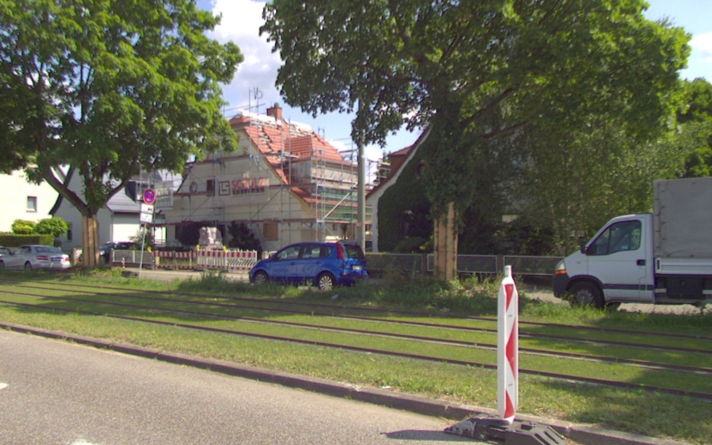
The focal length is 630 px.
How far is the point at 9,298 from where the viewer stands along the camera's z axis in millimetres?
16816

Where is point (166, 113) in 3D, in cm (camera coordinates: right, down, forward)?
(-759, -426, 2426)

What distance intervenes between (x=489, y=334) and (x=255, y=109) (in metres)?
30.0

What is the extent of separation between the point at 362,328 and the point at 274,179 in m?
27.5

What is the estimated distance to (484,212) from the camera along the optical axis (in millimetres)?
24040

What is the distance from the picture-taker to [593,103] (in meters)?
14.2

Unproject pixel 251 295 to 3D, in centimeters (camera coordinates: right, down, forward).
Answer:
(-303, 203, 1769)

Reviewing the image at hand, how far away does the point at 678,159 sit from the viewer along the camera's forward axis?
2203 cm

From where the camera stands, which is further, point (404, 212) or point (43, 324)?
point (404, 212)

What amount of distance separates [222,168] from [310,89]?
25.2 metres

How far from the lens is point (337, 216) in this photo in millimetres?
39782

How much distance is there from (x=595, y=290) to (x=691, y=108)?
4.48 m

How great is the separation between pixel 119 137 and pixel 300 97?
12.1 metres

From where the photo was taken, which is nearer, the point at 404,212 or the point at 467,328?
the point at 467,328

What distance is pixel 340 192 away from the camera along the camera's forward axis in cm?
3810

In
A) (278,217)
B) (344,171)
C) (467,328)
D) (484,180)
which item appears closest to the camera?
(467,328)

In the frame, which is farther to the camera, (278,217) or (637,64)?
(278,217)

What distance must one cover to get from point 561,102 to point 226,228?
2884cm

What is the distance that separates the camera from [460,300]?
1446 centimetres

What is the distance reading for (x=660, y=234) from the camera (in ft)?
44.9

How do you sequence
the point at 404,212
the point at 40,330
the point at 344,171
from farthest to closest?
1. the point at 344,171
2. the point at 404,212
3. the point at 40,330

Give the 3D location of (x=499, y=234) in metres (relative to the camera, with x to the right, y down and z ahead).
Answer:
(5.67, 0.44, 26.08)

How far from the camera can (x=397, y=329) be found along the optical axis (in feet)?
36.8
